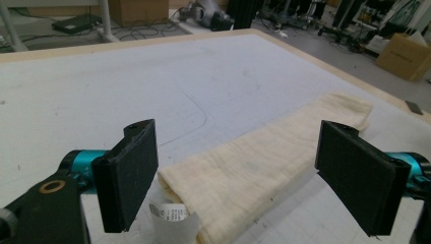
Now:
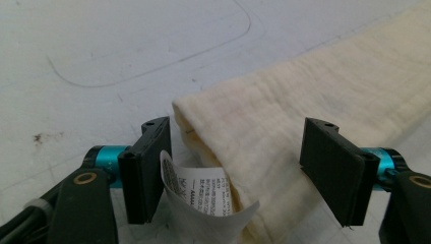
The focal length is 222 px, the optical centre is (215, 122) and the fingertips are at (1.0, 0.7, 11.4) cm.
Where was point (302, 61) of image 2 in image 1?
[234, 143]
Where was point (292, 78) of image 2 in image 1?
[228, 153]
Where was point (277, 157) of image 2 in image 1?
[217, 198]
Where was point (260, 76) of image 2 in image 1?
[209, 153]
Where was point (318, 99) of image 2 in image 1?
[243, 164]
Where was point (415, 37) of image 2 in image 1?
[305, 123]
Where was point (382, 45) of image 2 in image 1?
[284, 129]
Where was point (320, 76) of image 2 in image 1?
[245, 151]
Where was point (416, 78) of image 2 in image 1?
[300, 148]
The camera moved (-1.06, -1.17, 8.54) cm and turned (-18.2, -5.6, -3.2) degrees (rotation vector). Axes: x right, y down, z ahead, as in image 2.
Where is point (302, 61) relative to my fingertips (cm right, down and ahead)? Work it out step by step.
In image 1: (234, 143)
Lens distortion: small
Corrected for the turn = (234, 143) rotated by (18.2, 5.6, 3.2) degrees = (258, 73)
Parallax in x = 258 - 302 = -44 px
Pixels from centre = 258 - 215 = 43 px
Depth = (focal length × move right - pixels from centre × move ahead) / parallax = (222 × (-1.06) - 43 × 8.54) / (-44) = (-235.32 - 367.22) / (-44) = -602.54 / (-44) = 13.7 cm
Right of the camera = (x - centre x) × depth / focal length = (302 - 215) × 13.7 / 222 = 5.4 cm
Down from the camera = (y - centre y) × depth / focal length = (61 - 122) × 13.7 / 222 = -3.8 cm
Offset = (right, down, depth) - fingertips = (5.4, -3.8, 13.7) - (1.0, 0.7, 11.4) = (4.4, -4.5, 2.3) cm
Between the fingers? no
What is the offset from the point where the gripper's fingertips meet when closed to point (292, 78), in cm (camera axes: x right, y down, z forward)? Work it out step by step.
In image 1: (228, 153)
Lens distortion: small
Corrected for the turn = (228, 153) rotated by (18.2, 5.6, 3.2) degrees = (251, 83)
Parallax in x = 251 - 292 = -41 px
Pixels from centre = 251 - 215 = 36 px
Depth = (focal length × move right - pixels from centre × move ahead) / parallax = (222 × (-1.06) - 36 × 8.54) / (-41) = (-235.32 - 307.44) / (-41) = -542.76 / (-41) = 13.2 cm
Right of the camera = (x - centre x) × depth / focal length = (292 - 215) × 13.2 / 222 = 4.6 cm
Down from the camera = (y - centre y) × depth / focal length = (78 - 122) × 13.2 / 222 = -2.6 cm
Offset = (right, down, depth) - fingertips = (4.6, -2.6, 13.2) - (1.0, 0.7, 11.4) = (3.6, -3.3, 1.8) cm
Between the fingers? no
